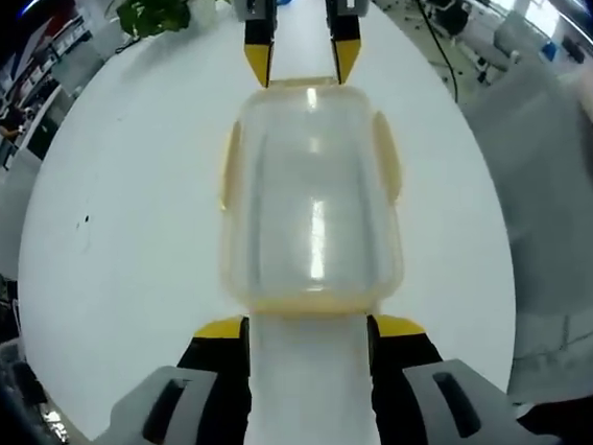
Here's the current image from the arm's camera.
closer to camera: the point at [420, 144] or the point at [200, 65]?

The point at [420, 144] is in front.

Between the round white table near [122, 235] and the side latches near [387, 154], how far is it in millimetres? A rough figure will do.

They're about 334 mm apart.

So how far away from us is the side latches near [387, 154] in this picture in millimetres? A rough figure will do.

About 220 mm from the camera.

Let me know whether the point at [138, 200] is farther from the camera than 100 mm.

Yes.

In three-dimensional space, how far apart are the point at [420, 144] and the point at [121, 264] in millimetres? A rough figure will do.

Roughly 389 mm.

In this picture, how far from the camera is the round white table near [122, 235] in millimetres? A rough figure will do.

That's 217 mm.

Taking the point at [411, 274] as the reference, how far behind it is the point at [299, 115] in depth in millimetres? A rough figure will do.

About 66 mm.

